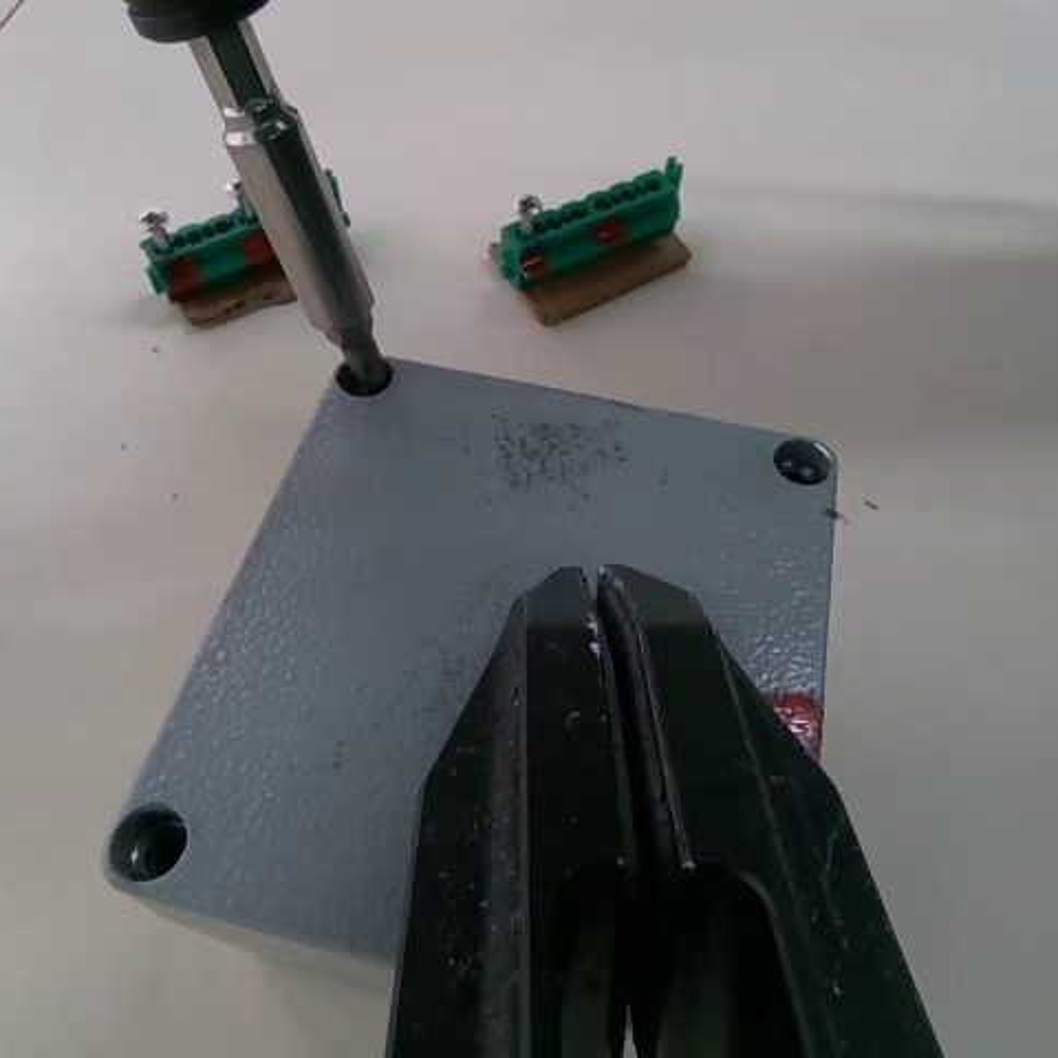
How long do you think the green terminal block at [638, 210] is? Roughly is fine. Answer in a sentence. It's about 5cm long.
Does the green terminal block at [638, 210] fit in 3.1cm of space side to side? yes
